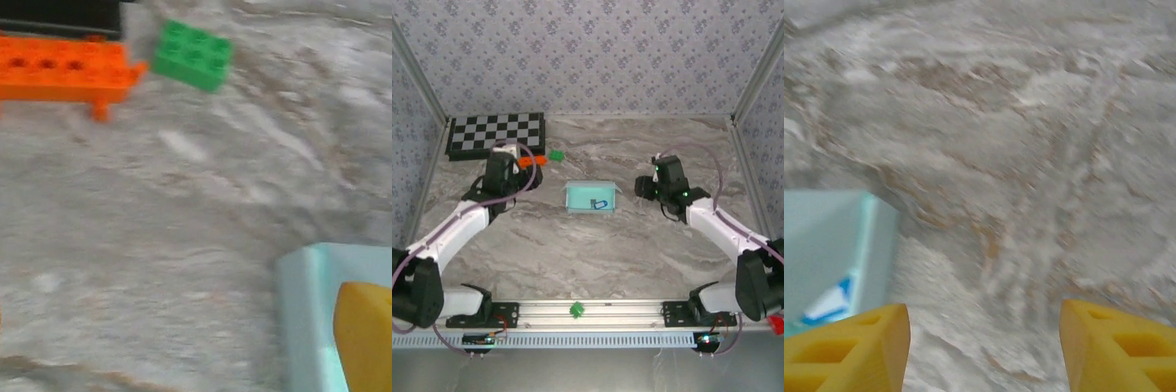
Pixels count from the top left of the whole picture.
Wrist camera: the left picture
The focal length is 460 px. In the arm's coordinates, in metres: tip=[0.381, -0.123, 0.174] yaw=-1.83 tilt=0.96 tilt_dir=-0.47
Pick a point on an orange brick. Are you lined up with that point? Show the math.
Orange brick: pixel (39, 70)
Where the gripper would land if lowered vertically: (73, 351)
Gap right in the image ≈ -0.036 m
Gap up in the image ≈ 0.146 m
Image right, in the arm's axes = (cos(yaw), sin(yaw)) = (cos(-1.83), sin(-1.83)) = (-0.256, -0.967)
Image up, in the arm's axes = (-sin(yaw), cos(yaw)) = (0.967, -0.256)
Move = gap right × image right + gap up × image up = -0.036 × (-0.256, -0.967) + 0.146 × (0.967, -0.256) = (0.150, -0.003) m
Goal = tip + move = (0.381, -0.123) + (0.150, -0.003) = (0.531, -0.126) m
Distance to move = √(0.150² + (-0.003)²) = 0.150 m
Lined up (within 0.02 m)? 0.150 ≥ 0.02, so no
